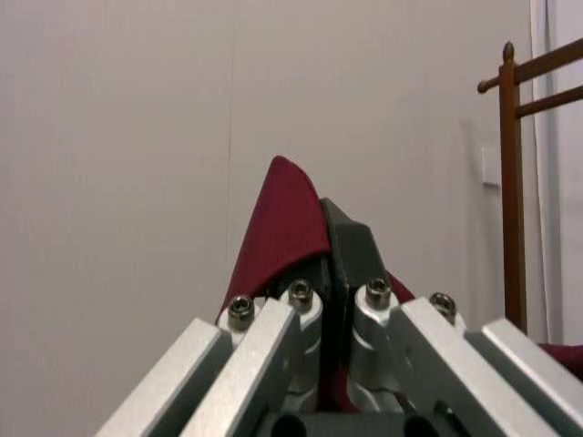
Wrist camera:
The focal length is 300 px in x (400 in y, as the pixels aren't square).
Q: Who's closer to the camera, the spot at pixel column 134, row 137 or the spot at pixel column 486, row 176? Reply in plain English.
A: The spot at pixel column 134, row 137 is closer.
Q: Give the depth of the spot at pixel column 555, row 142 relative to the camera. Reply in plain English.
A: 99.0 cm, roughly.
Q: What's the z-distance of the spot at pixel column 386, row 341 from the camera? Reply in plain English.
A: That's 8.4 cm.
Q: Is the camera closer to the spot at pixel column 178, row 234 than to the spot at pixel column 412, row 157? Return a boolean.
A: true
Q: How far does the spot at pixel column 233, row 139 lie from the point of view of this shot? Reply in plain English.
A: It's roughly 64.8 cm from the lens.
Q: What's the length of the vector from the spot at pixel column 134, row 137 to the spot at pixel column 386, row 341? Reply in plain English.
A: The distance is about 61.6 cm.
